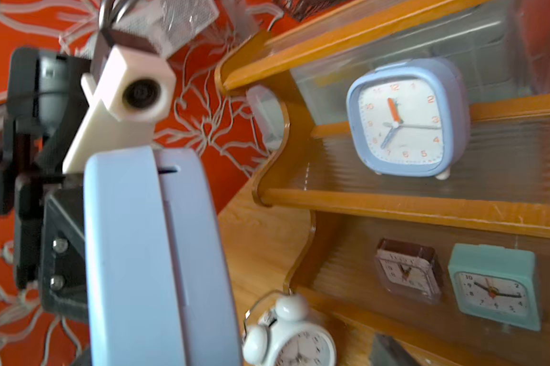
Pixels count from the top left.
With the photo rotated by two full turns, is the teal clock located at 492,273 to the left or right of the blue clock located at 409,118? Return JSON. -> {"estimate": "right"}
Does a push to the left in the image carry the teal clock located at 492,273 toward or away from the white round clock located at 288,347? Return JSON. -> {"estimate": "toward"}
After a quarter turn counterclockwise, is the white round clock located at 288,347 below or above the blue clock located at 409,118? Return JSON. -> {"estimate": "below"}
